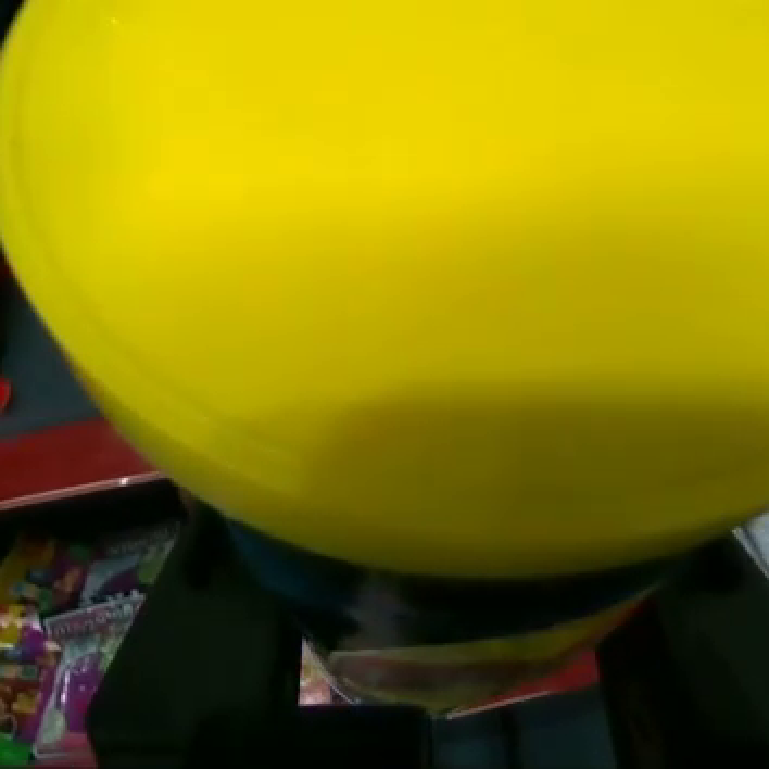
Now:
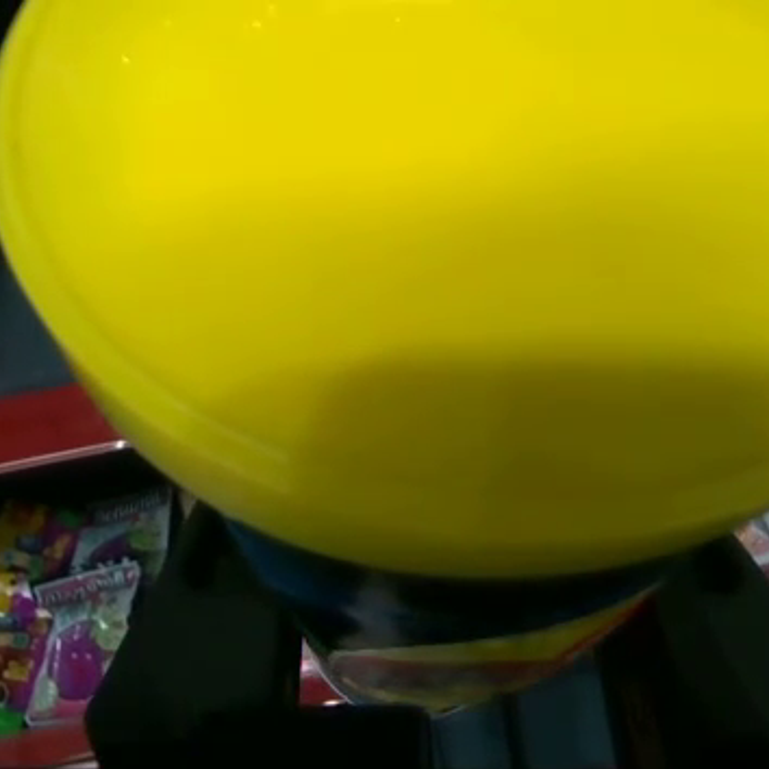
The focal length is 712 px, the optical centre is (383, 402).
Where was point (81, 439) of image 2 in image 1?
[94, 475]
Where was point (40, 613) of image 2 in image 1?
[49, 645]
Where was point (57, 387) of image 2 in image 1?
[81, 424]
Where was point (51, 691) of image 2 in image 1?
[58, 724]
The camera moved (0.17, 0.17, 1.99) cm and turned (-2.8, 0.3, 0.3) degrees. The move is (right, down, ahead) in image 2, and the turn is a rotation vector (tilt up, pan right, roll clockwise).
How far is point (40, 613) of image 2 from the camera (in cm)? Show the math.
In image 1: (49, 645)
Lens distortion: small
Corrected for the turn = (49, 645) rotated by (2.8, -0.3, -0.3) degrees = (51, 609)
Parallax in x = 51 - 40 = 11 px
Pixels from centre = 51 - 383 = -332 px
Depth = (focal length · move right - pixels from centre · move ahead) / parallax = (712 · 0.17 - (-332) · 1.99) / 11 = (121.04 - (-660.68)) / 11 = 781.72 / 11 = 71.1 cm
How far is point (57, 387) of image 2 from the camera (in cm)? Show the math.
In image 1: (81, 424)
Lens distortion: small
Corrected for the turn = (81, 424) rotated by (2.8, -0.3, -0.3) degrees = (77, 391)
Parallax in x = 77 - 57 = 20 px
Pixels from centre = 77 - 383 = -306 px
Depth = (focal length · move right - pixels from centre · move ahead) / parallax = (712 · 0.17 - (-306) · 1.99) / 20 = (121.04 - (-608.94)) / 20 = 729.98 / 20 = 36.5 cm
